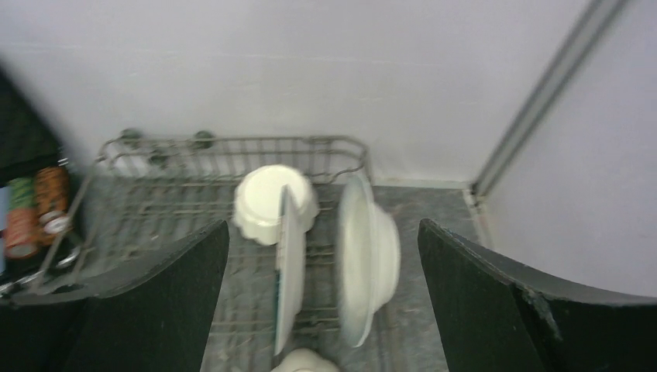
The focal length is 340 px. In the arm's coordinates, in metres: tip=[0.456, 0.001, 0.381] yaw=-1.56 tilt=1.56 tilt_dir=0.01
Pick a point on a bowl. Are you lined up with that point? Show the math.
Bowl: at (256, 208)
Going straight down, the gripper lands: below the image
Gap right in the image ≈ -0.097 m
Gap up in the image ≈ 0.215 m
Image right, in the arm's axes = (cos(yaw), sin(yaw)) = (cos(-1.56), sin(-1.56)) = (0.011, -1.000)
Image up, in the arm's axes = (-sin(yaw), cos(yaw)) = (1.000, 0.011)
Move = gap right × image right + gap up × image up = -0.097 × (0.011, -1.000) + 0.215 × (1.000, 0.011) = (0.214, 0.099) m
New position = tip + move = (0.456, 0.001) + (0.214, 0.099) = (0.670, 0.100) m
Length of the move = √(0.214² + 0.099²) = 0.236 m
Lined up (within 0.02 m)? 0.236 ≥ 0.02, so no
